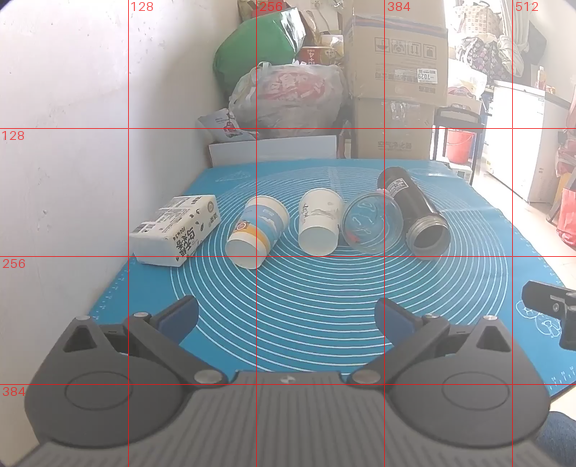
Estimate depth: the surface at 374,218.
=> around 0.389 metres
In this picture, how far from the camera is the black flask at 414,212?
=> around 0.327 metres
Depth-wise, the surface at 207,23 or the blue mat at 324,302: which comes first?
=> the blue mat at 324,302
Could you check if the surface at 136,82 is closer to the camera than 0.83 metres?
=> yes
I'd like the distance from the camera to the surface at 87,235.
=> around 0.294 metres
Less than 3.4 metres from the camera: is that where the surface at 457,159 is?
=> yes
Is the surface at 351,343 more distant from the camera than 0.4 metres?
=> no
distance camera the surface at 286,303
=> around 0.290 metres
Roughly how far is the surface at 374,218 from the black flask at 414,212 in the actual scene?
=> around 0.073 metres
